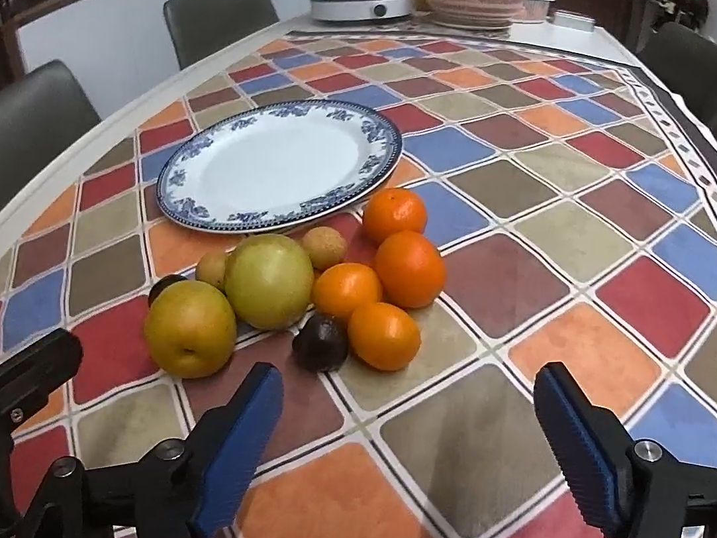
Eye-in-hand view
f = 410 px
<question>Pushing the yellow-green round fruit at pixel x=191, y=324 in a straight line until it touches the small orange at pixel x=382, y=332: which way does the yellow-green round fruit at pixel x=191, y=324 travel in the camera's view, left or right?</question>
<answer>right</answer>
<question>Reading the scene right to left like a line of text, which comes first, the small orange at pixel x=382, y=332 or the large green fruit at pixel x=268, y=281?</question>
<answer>the small orange</answer>
